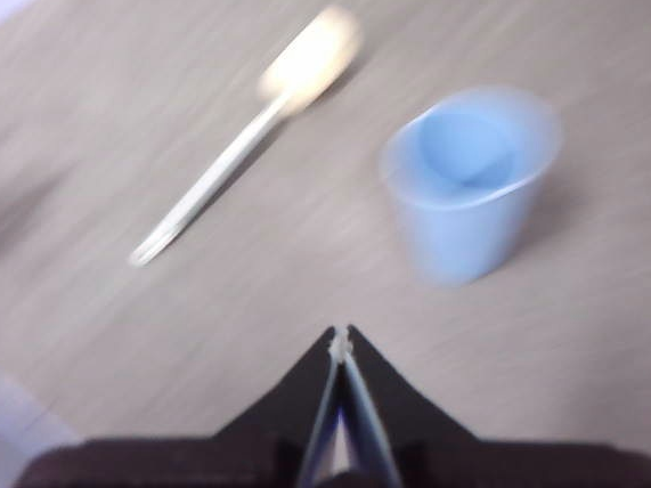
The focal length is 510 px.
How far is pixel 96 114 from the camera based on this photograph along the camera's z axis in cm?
57.8

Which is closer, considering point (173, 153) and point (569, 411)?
point (569, 411)

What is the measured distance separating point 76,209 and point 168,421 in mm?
244

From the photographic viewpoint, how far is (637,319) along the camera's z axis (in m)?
0.330

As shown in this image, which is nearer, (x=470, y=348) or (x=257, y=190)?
(x=470, y=348)

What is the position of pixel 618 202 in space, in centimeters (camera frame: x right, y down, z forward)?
(22.2, -3.2, 38.4)

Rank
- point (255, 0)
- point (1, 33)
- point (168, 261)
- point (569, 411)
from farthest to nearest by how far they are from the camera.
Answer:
point (1, 33) > point (255, 0) > point (168, 261) > point (569, 411)

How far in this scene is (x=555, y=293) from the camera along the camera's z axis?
0.352 meters

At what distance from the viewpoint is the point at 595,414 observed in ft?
0.997

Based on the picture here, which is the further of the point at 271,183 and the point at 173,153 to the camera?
the point at 173,153

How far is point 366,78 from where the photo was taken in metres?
0.528

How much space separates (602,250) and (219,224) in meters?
0.304

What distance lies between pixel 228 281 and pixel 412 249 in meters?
0.148

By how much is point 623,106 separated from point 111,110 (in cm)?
51.4

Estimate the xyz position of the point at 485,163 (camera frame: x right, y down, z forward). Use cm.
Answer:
(10.6, -5.4, 33.9)

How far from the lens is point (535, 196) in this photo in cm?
40.2

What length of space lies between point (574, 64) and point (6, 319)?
55.1 centimetres

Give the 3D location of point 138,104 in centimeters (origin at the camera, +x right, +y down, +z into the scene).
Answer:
(-20.6, -15.4, 57.5)

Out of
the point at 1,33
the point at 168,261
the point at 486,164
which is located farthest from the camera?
the point at 1,33

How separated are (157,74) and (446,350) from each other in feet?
1.512

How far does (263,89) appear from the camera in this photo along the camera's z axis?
1.801 feet

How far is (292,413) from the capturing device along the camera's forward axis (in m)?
0.087

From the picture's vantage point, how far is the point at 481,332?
0.347 m
